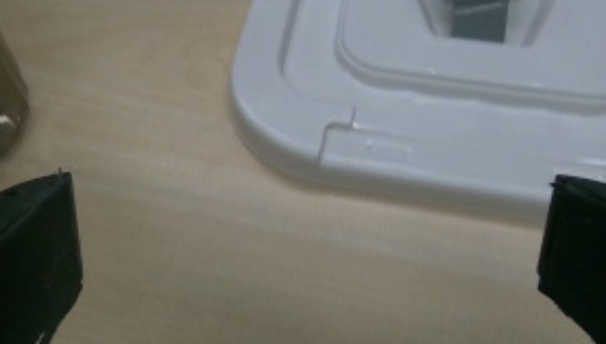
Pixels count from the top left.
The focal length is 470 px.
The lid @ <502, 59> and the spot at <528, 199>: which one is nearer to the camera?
The spot at <528, 199>
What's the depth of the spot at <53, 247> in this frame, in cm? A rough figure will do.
7 cm
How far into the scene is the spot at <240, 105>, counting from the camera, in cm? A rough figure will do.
15 cm
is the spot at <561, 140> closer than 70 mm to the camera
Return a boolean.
False
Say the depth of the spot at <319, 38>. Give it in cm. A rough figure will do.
17 cm
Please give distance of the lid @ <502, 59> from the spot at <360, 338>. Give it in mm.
102 mm
